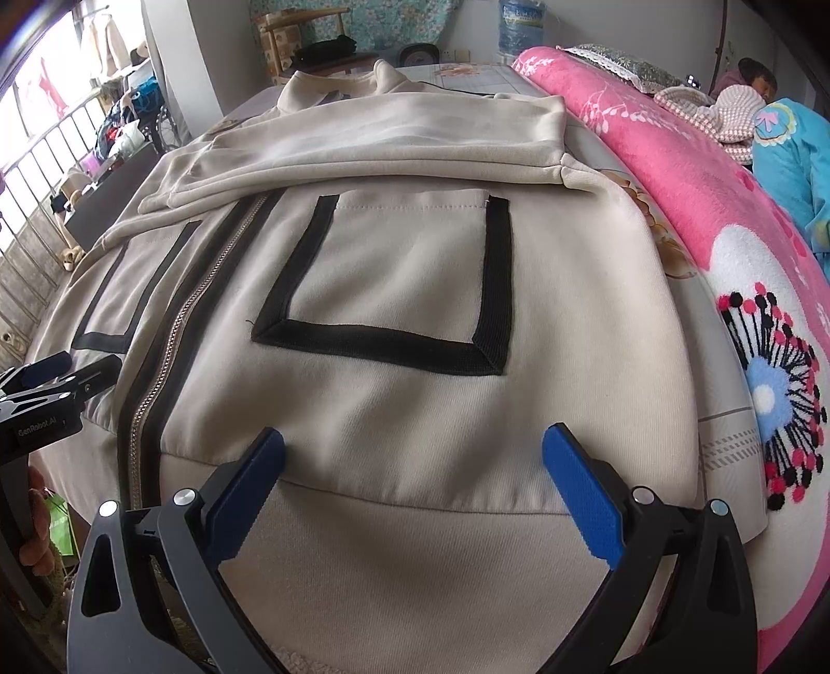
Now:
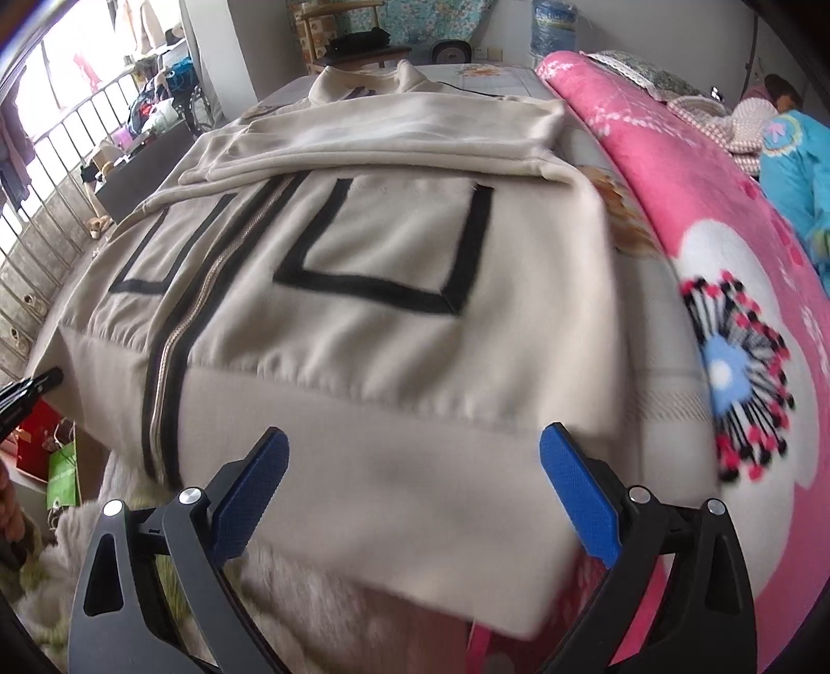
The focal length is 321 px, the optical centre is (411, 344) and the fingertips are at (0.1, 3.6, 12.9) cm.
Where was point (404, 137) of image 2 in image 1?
[394, 143]
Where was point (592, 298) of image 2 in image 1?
[654, 337]
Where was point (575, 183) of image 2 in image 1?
[604, 192]
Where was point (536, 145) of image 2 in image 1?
[555, 149]
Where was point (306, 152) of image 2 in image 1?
[279, 166]
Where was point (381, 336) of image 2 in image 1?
[408, 412]
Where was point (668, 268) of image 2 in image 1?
[704, 284]
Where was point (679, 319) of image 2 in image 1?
[727, 345]
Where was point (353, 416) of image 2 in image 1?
[389, 520]
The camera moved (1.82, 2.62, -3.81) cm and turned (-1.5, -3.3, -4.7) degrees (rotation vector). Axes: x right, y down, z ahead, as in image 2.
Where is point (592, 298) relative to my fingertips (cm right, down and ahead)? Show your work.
In image 1: (654, 337)
Lens distortion: too large to triangulate
Estimated depth ≈ 14.0 cm
Right of the camera ≈ 9.0 cm
Down from the camera ≈ -2.3 cm
Offset = (right, down, depth) - fingertips = (9.0, -2.3, 14.0) - (0.1, 3.6, 12.9) = (8.9, -5.9, 1.1) cm
Between the fingers? no
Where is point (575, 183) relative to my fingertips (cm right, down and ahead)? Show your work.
In image 1: (604, 192)
Lens distortion: too large to triangulate
Estimated depth ≈ 17.9 cm
Right of the camera ≈ 11.2 cm
Down from the camera ≈ -11.1 cm
Offset = (right, down, depth) - fingertips = (11.2, -11.1, 17.9) - (0.1, 3.6, 12.9) = (11.1, -14.7, 5.0) cm
Between the fingers? no
